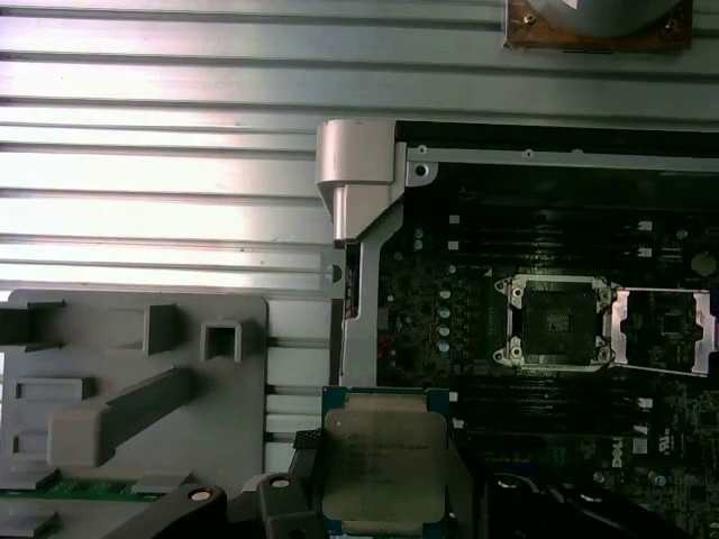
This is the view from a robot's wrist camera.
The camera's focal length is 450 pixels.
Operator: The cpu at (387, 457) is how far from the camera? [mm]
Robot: 152 millimetres.
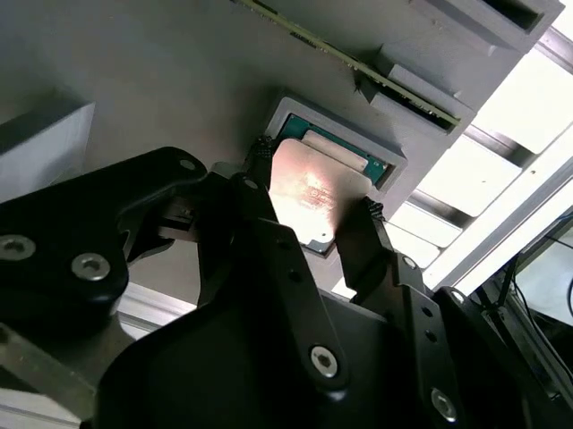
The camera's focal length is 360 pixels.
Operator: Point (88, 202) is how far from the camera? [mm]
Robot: 78 millimetres.
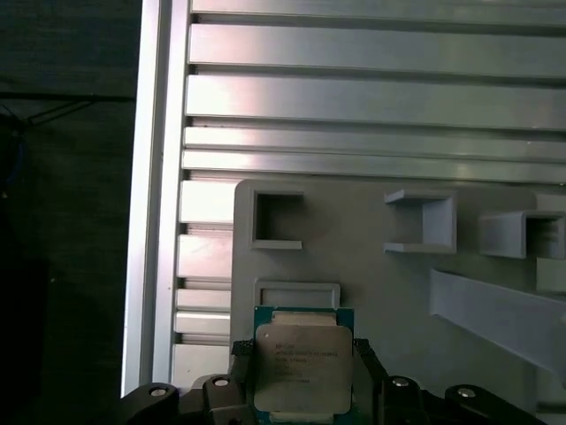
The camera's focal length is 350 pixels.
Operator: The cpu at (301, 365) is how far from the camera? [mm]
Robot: 151 millimetres.
